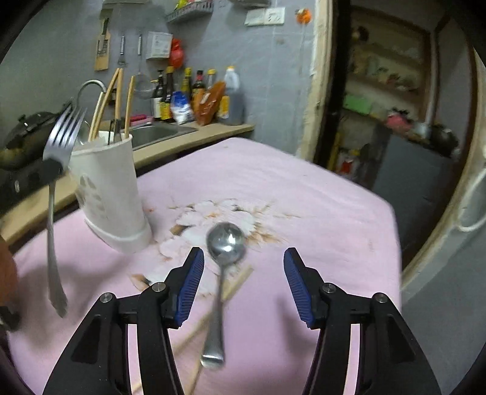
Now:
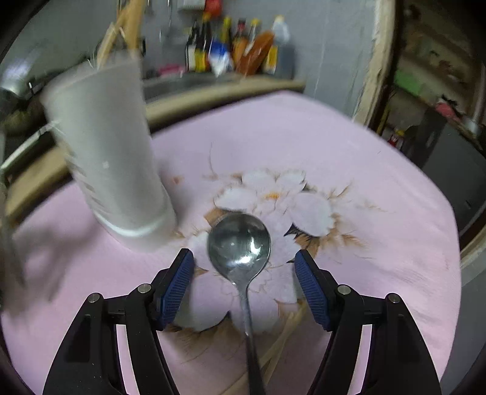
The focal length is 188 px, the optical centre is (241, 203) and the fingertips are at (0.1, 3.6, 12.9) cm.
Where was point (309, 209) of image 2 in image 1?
[237, 221]
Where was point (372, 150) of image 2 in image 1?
[297, 175]
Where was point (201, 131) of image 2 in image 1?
[167, 175]
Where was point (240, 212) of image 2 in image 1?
[192, 226]
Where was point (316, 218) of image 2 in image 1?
[241, 226]
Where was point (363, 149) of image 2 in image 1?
[290, 175]
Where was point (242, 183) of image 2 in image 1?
[194, 209]
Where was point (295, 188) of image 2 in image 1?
[228, 209]
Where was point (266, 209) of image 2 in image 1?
[207, 223]
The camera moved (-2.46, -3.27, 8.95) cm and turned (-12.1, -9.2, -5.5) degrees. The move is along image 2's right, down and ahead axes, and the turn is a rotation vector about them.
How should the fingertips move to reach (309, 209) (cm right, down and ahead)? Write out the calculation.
Match in image 1: (237, 221)
Lens distortion: too large to triangulate
Depth ~ 15.8 cm
Right of the camera ~ 6.1 cm
Down from the camera ~ 0.6 cm
Offset = (right, down, depth) - fingertips = (6.1, 0.6, 15.8) - (0.1, 3.6, 12.9) = (6.0, -3.0, 2.9) cm
Is that point where the fingertips would close? no
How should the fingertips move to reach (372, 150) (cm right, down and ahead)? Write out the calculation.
Match in image 1: (297, 175)
Lens distortion: too large to triangulate
Depth ~ 23.2 cm
Right of the camera ~ 20.6 cm
Down from the camera ~ -8.2 cm
Offset = (right, down, depth) - fingertips = (20.6, -8.2, 23.2) - (0.1, 3.6, 12.9) = (20.5, -11.8, 10.3) cm
Is that point where the fingertips would close? no
